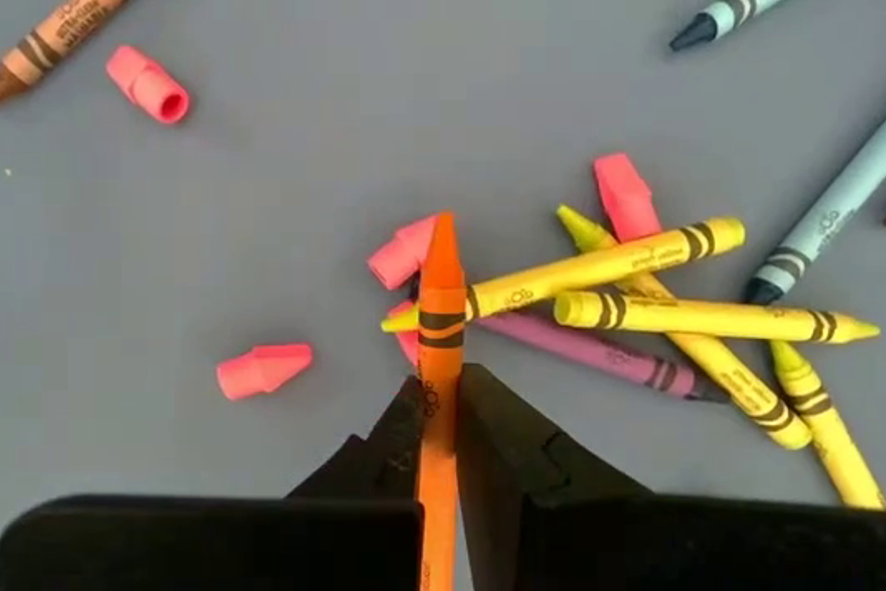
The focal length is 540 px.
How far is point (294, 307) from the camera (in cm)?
14.7
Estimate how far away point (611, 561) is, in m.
0.040
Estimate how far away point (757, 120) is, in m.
0.144
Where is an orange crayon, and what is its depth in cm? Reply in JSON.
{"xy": [12, 75], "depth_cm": 13.7}
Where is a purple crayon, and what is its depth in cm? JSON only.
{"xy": [652, 372], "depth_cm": 14.2}
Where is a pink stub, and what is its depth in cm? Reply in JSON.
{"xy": [140, 77], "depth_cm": 13.6}
